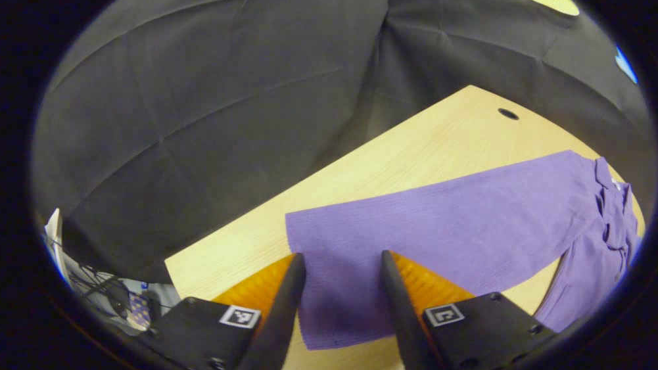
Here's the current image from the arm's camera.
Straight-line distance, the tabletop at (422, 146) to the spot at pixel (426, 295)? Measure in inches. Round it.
10 inches
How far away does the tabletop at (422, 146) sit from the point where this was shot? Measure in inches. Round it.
12 inches
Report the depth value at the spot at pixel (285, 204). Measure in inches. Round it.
9 inches
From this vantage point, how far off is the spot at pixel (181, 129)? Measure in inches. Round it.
17 inches
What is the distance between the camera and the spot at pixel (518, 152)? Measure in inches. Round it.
11 inches
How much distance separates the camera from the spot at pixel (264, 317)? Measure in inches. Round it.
3 inches
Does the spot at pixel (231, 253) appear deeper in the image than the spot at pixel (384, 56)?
no
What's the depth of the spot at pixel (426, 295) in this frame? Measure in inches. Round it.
3 inches
